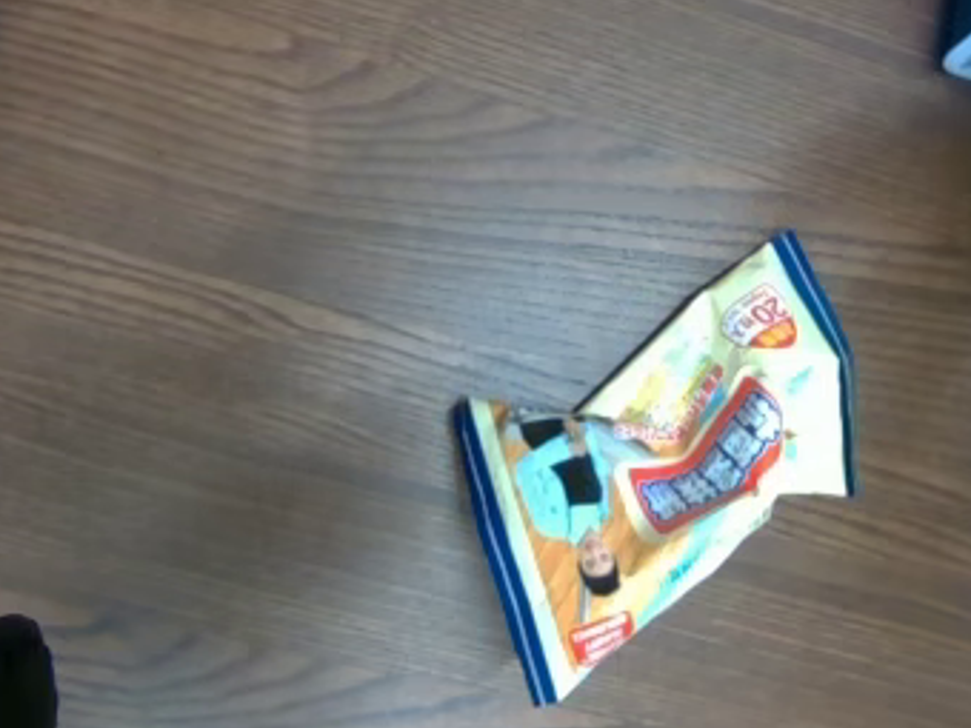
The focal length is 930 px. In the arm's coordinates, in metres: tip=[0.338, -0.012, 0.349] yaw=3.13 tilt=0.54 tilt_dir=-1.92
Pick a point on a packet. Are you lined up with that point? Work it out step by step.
Packet: pixel (626, 486)
Going straight down, the gripper lands at: (378, 453)
Gap right in the image ≈ 0.108 m
Gap up in the image ≈ -0.012 m
Image right, in the arm's axes = (cos(yaw), sin(yaw)) = (cos(3.13), sin(3.13)) = (-1.000, 0.012)
Image up, in the arm's axes = (-sin(yaw), cos(yaw)) = (-0.012, -1.000)
Move = gap right × image right + gap up × image up = 0.108 × (-1.000, 0.012) + (-0.012) × (-0.012, -1.000) = (-0.108, 0.013) m
Target = tip + move = (0.338, -0.012) + (-0.108, 0.013) = (0.230, 0.001) m
Length of the move = √((-0.108)² + 0.013²) = 0.109 m
Lined up (within 0.02 m)? 0.109 ≥ 0.02, so no
